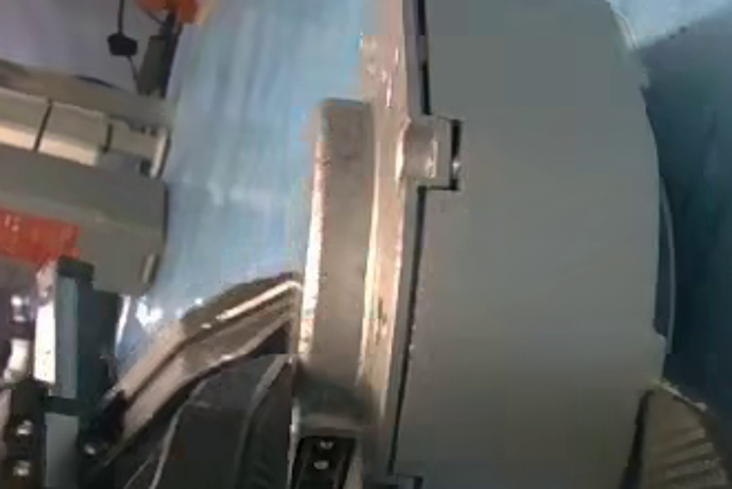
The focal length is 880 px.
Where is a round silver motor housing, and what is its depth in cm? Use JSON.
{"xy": [483, 348], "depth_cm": 8.9}
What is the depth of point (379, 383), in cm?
9.3
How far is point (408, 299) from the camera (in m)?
0.089
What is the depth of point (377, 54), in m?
0.117
